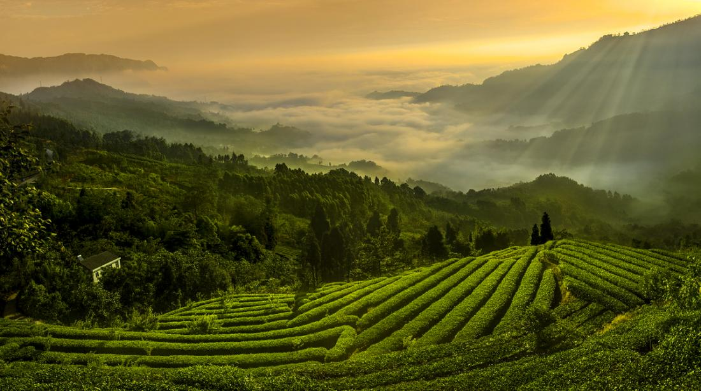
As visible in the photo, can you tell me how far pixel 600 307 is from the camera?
135 ft

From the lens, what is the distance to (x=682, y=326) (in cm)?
2806

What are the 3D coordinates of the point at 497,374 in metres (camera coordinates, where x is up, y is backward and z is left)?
(-11.76, -29.70, -9.65)

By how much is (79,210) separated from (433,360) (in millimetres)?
67863

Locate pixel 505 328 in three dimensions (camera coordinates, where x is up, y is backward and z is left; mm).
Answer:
(-11275, -38469, -13199)

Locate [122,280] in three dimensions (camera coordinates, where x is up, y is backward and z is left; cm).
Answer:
(-1084, -5741, 2900)

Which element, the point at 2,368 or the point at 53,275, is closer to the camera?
the point at 2,368

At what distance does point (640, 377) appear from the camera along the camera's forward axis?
26688mm

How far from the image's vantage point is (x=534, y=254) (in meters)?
60.6

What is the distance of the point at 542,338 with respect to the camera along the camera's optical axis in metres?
34.5

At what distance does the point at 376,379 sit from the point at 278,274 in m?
42.5

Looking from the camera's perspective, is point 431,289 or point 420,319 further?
point 431,289

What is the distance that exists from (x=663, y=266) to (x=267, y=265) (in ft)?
176

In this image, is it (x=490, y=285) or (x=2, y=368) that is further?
(x=490, y=285)

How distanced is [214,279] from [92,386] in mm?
34544

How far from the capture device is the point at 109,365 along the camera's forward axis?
3612 centimetres

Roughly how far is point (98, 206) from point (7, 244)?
63.1 metres

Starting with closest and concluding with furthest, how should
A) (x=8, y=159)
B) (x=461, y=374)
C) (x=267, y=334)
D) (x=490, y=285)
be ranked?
(x=8, y=159) → (x=461, y=374) → (x=267, y=334) → (x=490, y=285)

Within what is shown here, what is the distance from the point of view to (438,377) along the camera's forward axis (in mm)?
30547

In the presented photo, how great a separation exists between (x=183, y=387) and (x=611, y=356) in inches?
1075

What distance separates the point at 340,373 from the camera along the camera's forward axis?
31969mm

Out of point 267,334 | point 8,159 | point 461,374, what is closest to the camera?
point 8,159

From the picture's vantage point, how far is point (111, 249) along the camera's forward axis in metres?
67.8
